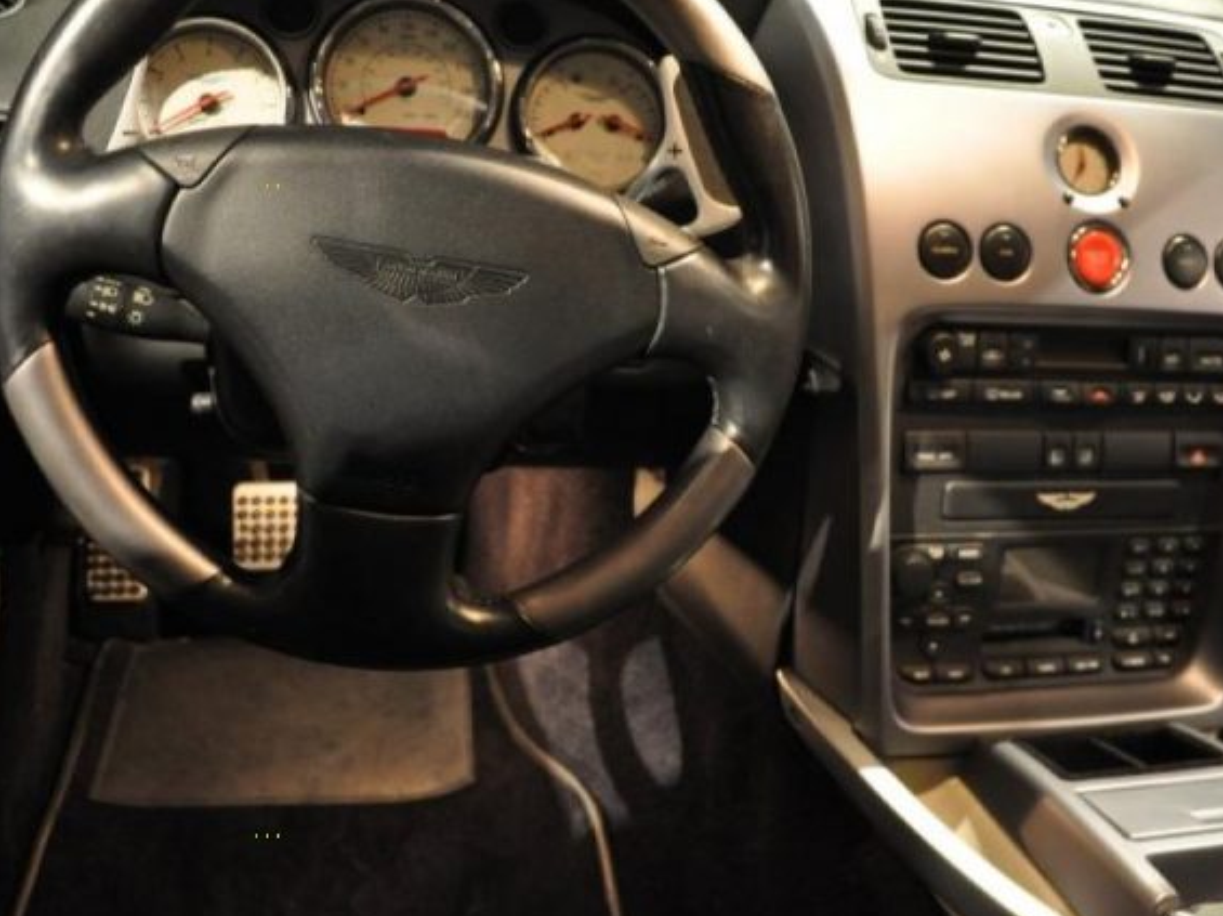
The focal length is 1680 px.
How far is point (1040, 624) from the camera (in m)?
1.078
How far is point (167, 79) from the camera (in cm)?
99.6
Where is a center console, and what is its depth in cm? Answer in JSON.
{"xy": [1037, 349], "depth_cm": 103.7}
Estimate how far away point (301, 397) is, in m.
0.793
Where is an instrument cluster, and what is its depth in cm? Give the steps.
Position in the image: (423, 79)
Endpoints: (150, 53), (674, 105)
Size in the image = √((674 − 150)² + (105 − 53)²) = 527 px
Actual size ≈ 32.6 cm
Depth = focal length × actual size ÷ size in the image = 1680 × 32.6 ÷ 527 = 103.9 cm
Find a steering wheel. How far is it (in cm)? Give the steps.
Position in the image: (395, 280)
Endpoints: (5, 156), (784, 403)
Size in the image = √((784 − 5)² + (403 − 156)²) = 817 px
Actual size ≈ 38.7 cm
Depth = focal length × actual size ÷ size in the image = 1680 × 38.7 ÷ 817 = 79.6 cm
